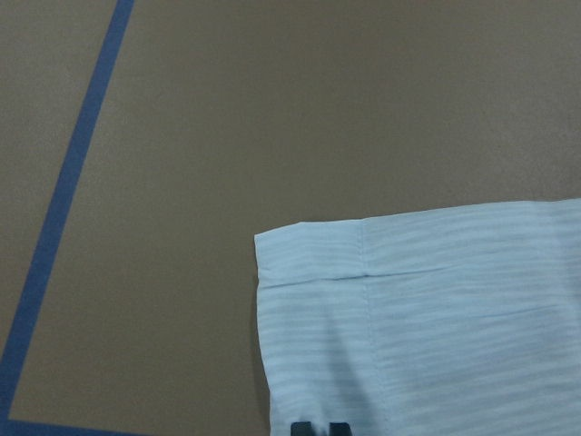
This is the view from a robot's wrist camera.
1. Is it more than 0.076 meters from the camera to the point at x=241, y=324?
Yes.
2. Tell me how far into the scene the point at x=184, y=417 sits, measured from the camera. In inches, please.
6.5 inches.
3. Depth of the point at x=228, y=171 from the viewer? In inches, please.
8.0 inches.
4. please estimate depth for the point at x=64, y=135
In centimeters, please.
21.2 centimeters.
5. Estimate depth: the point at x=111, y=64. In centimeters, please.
22.8 centimeters.
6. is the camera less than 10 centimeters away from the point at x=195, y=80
No.
